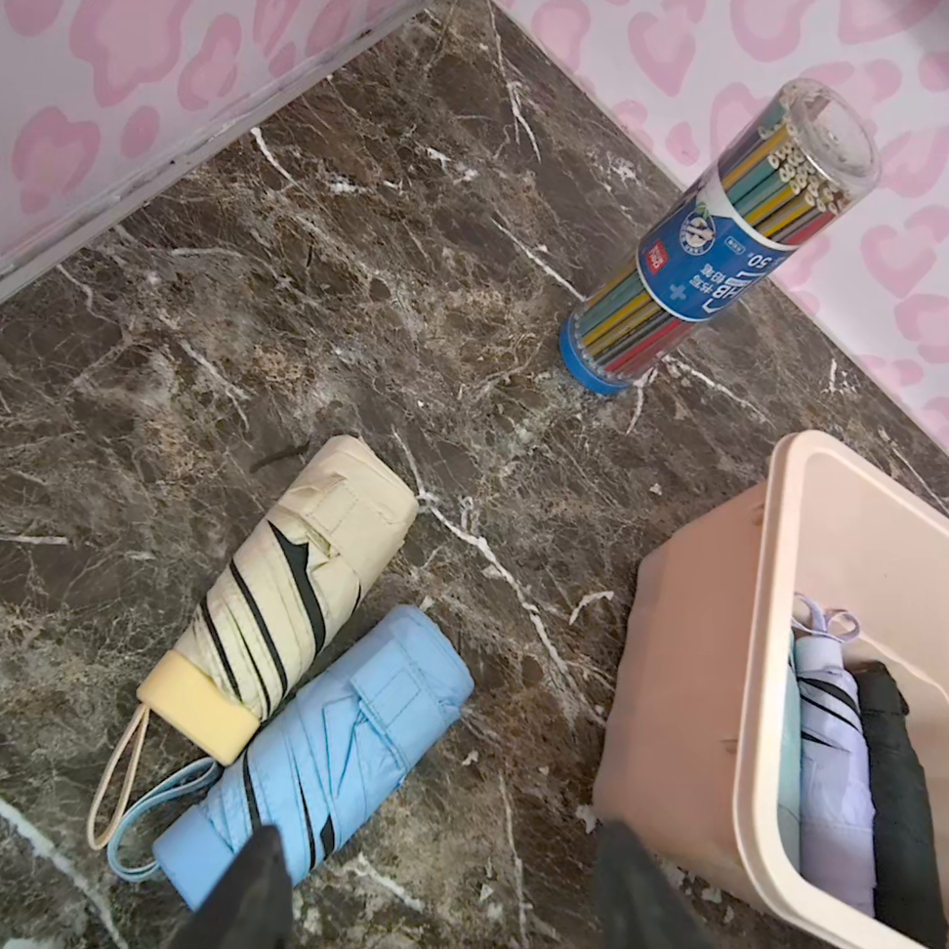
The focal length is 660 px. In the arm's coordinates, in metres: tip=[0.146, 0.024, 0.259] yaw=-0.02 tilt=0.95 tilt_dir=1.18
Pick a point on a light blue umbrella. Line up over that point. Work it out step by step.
Light blue umbrella: at (330, 753)
Where the gripper would land: (209, 802)
Gap right in the image ≈ 0.048 m
Gap up in the image ≈ 0.018 m
Image right, in the arm's axes = (cos(yaw), sin(yaw)) = (cos(-0.02), sin(-0.02)) = (1.000, -0.020)
Image up, in the arm's axes = (-sin(yaw), cos(yaw)) = (0.020, 1.000)
Move = gap right × image right + gap up × image up = 0.048 × (1.000, -0.020) + 0.018 × (0.020, 1.000) = (0.048, 0.017) m
Goal = tip + move = (0.146, 0.024) + (0.048, 0.017) = (0.194, 0.041) m
Distance to move = √(0.048² + 0.017²) = 0.051 m
Lined up to begin with (within 0.02 m)? 0.051 ≥ 0.02, so no
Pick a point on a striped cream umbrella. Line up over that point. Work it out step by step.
Striped cream umbrella: at (301, 572)
Where the gripper would land: (209, 802)
Gap right in the image ≈ 0.028 m
Gap up in the image ≈ 0.095 m
Image right, in the arm's axes = (cos(yaw), sin(yaw)) = (cos(-0.02), sin(-0.02)) = (1.000, -0.020)
Image up, in the arm's axes = (-sin(yaw), cos(yaw)) = (0.020, 1.000)
Move = gap right × image right + gap up × image up = 0.028 × (1.000, -0.020) + 0.095 × (0.020, 1.000) = (0.030, 0.094) m
Goal = tip + move = (0.146, 0.024) + (0.030, 0.094) = (0.176, 0.118) m
Distance to move = √(0.030² + 0.094²) = 0.099 m
Lined up to begin with (within 0.02 m)? 0.099 ≥ 0.02, so no
